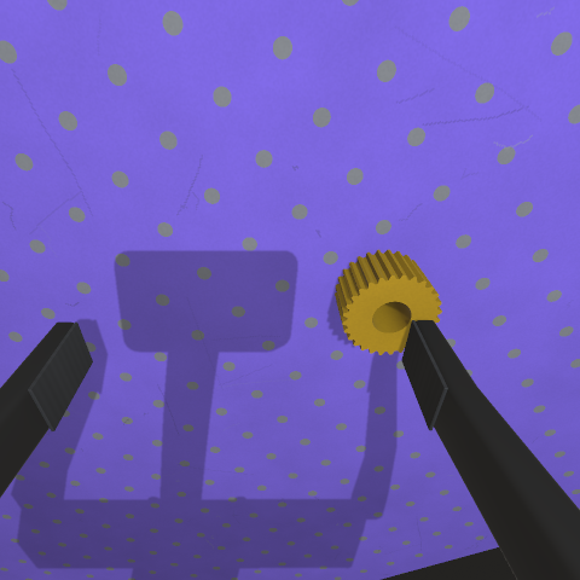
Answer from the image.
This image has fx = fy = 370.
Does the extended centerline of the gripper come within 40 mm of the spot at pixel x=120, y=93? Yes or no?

no

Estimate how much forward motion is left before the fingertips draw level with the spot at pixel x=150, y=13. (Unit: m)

0.023 m

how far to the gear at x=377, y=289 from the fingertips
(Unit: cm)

4.4 cm

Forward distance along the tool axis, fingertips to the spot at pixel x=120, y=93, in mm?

22 mm

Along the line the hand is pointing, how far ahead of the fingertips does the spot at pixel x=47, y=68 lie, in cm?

2.2 cm

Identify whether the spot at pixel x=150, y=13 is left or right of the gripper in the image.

left

